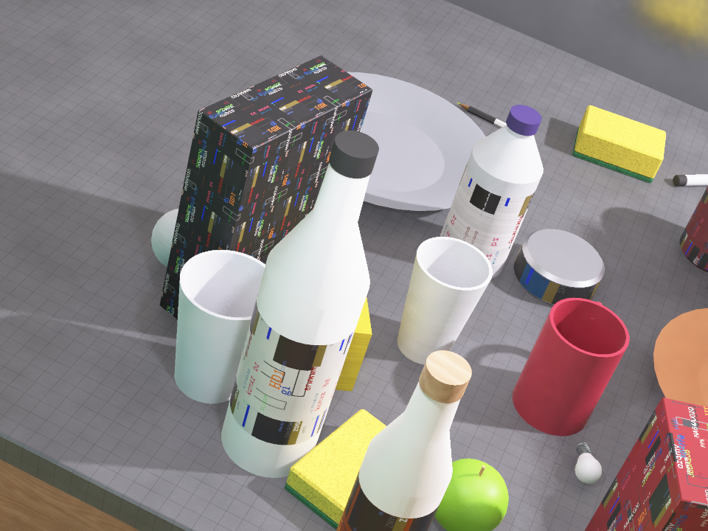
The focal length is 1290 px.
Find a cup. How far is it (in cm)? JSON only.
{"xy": [211, 332], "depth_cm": 98.8}
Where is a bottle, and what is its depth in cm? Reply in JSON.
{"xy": [411, 455], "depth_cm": 83.8}
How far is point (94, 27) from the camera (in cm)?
142.6
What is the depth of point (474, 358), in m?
1.171
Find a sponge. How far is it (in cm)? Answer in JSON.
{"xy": [619, 144], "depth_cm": 144.2}
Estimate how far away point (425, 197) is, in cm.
132.1
